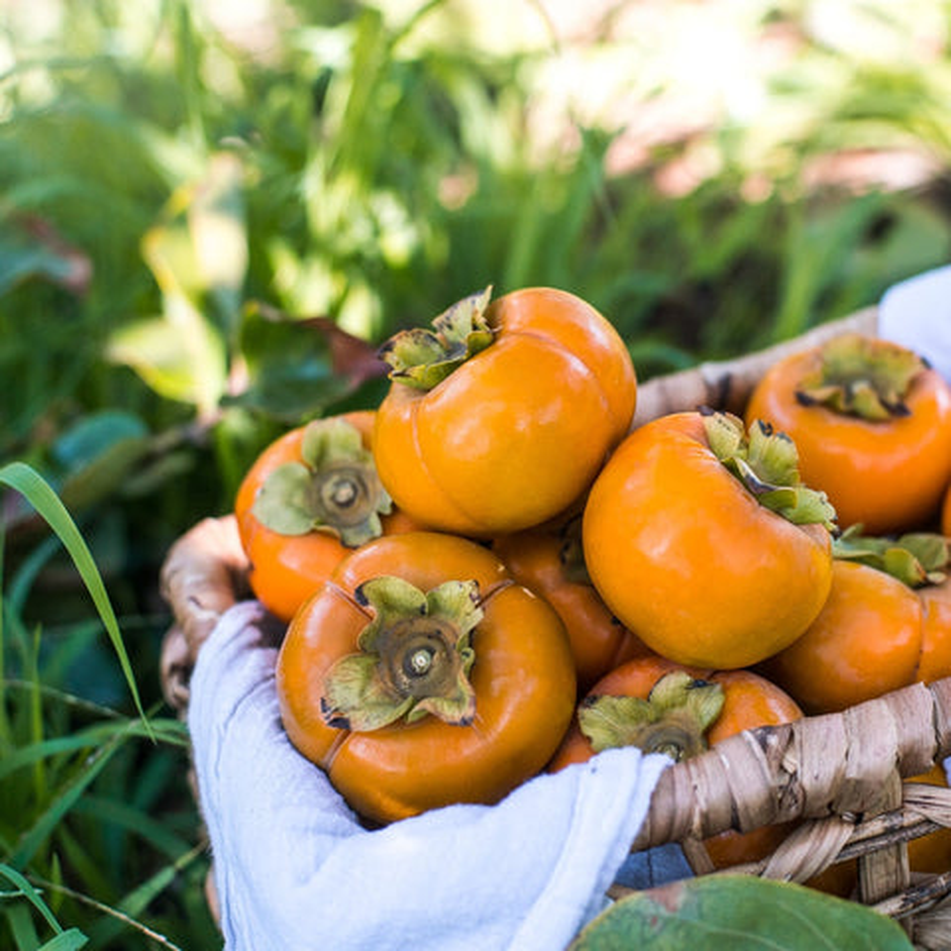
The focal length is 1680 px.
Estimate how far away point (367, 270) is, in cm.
73.1
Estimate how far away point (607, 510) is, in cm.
43.0
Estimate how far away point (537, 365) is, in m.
0.43
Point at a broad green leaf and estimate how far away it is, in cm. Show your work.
Location: (175, 355)
Endpoints: (119, 329), (222, 381)
Size in the image = sqrt((222 - 119)**2 + (381 - 329)**2) = 115 px
Physical size ~ 4.6 cm
Distance = focal length * physical size / size in the image = 1680 * 4.6 / 115 = 67.2 cm
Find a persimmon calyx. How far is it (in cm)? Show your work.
Location: (407, 656)
Endpoints: (343, 728), (476, 583)
Size in the image = sqrt((476 - 343)**2 + (728 - 583)**2) = 197 px
Physical size ~ 4.9 cm
Distance = focal length * physical size / size in the image = 1680 * 4.9 / 197 = 41.8 cm
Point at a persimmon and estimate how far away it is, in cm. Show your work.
Location: (424, 678)
Endpoints: (278, 678), (571, 678)
Size in the image = 571 - 278 = 293 px
Physical size ~ 7.4 cm
Distance = focal length * physical size / size in the image = 1680 * 7.4 / 293 = 42.4 cm
